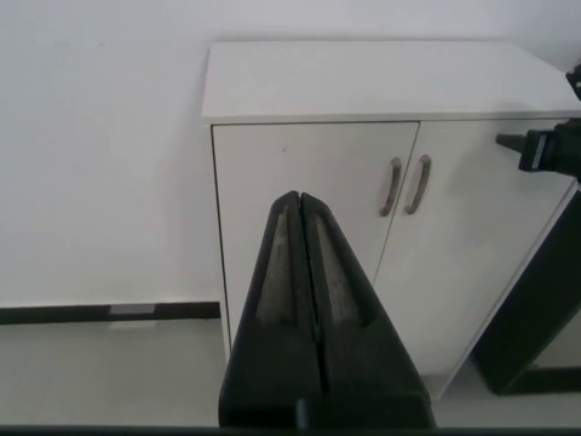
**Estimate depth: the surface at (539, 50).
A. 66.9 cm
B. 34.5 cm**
A

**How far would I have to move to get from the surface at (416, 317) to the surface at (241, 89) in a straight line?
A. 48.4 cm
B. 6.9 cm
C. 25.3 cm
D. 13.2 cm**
A

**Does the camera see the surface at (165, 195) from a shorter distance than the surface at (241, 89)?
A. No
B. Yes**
A

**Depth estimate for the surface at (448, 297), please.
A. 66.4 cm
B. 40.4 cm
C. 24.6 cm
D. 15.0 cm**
A

